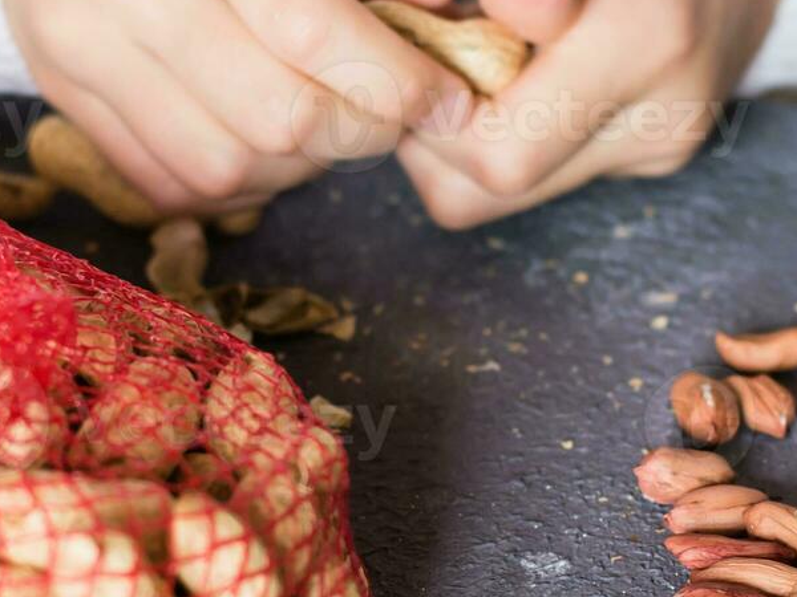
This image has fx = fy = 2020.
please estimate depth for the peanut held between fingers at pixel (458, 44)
~15.4 inches
